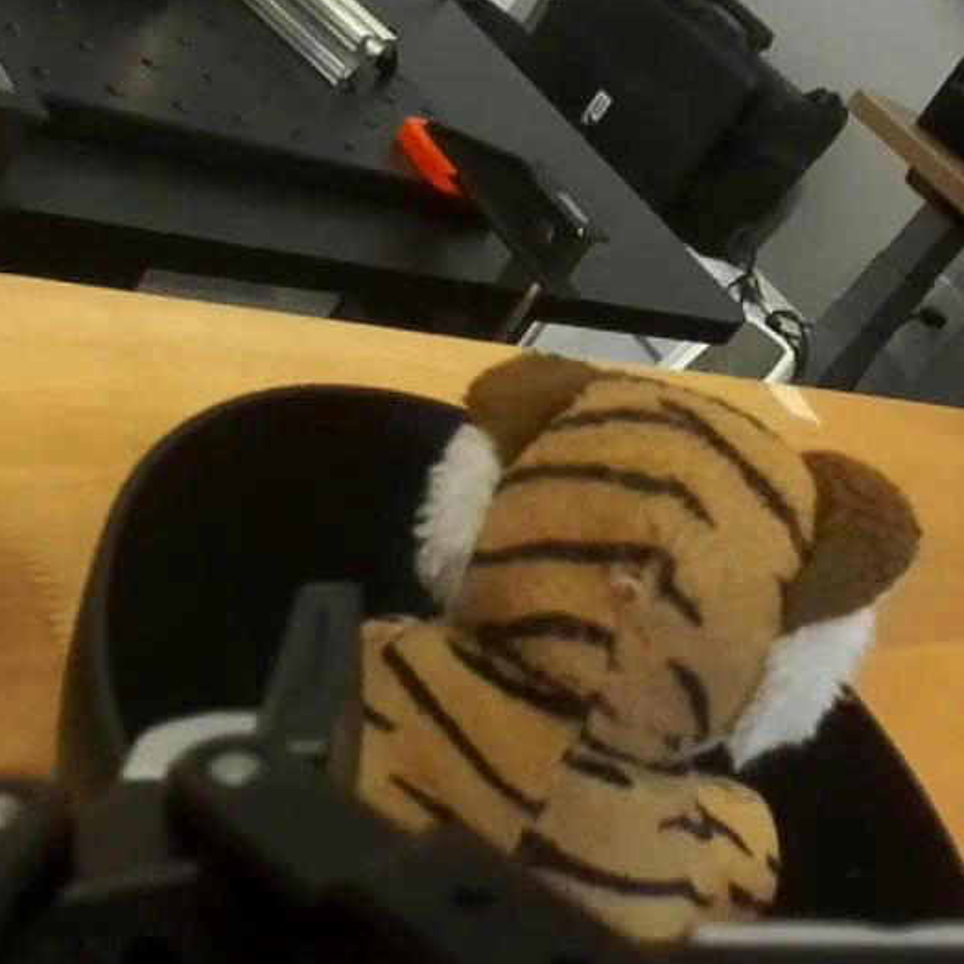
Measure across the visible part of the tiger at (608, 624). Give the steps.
True size ≈ 6.6 cm
Opposite edges: (417, 545), (828, 715)
Size in the image = √((828 - 417)² + (715 - 545)²) = 445 px
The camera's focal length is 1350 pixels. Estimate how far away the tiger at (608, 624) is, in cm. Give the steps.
Distance = focal length · true size / size in the image = 1350 · 6.6 / 445 = 20.0 cm
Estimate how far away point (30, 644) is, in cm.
25.5
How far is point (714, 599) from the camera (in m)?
0.186
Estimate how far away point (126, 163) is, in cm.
42.7
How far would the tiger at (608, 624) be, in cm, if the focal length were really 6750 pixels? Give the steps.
Distance = focal length · true size / size in the image = 6750 · 6.6 / 445 = 100.1 cm
